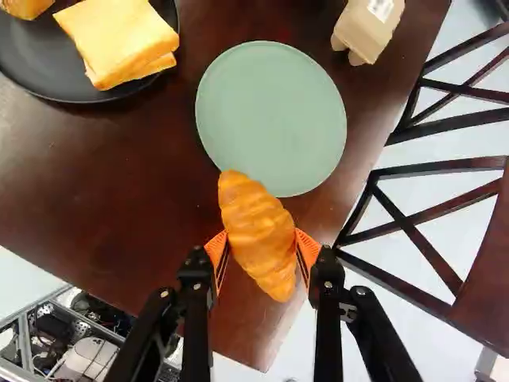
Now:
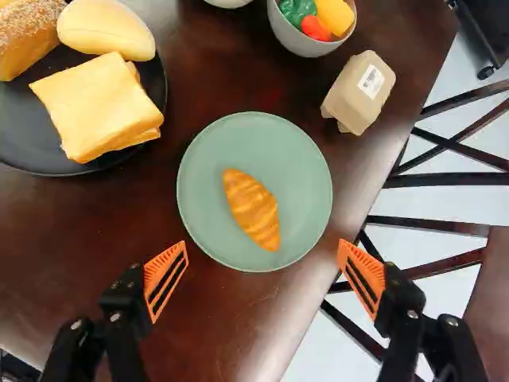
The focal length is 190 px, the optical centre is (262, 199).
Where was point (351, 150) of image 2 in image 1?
[363, 88]
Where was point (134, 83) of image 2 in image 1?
[150, 6]
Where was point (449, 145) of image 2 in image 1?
[461, 91]
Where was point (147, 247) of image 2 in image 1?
[172, 175]
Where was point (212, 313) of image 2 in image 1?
hidden
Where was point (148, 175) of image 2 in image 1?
[166, 106]
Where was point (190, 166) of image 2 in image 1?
[206, 95]
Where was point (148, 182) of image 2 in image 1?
[167, 113]
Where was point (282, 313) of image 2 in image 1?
hidden
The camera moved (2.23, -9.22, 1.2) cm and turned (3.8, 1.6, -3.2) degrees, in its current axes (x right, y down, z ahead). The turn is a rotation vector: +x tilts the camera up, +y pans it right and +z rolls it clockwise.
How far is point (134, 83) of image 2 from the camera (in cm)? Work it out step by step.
In image 1: (150, 6)
Lens distortion: too large to triangulate
Estimated depth ≈ 23.4 cm
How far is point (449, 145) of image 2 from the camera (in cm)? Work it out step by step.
In image 1: (461, 91)
Lens distortion: too large to triangulate
Estimated depth ≈ 61.0 cm
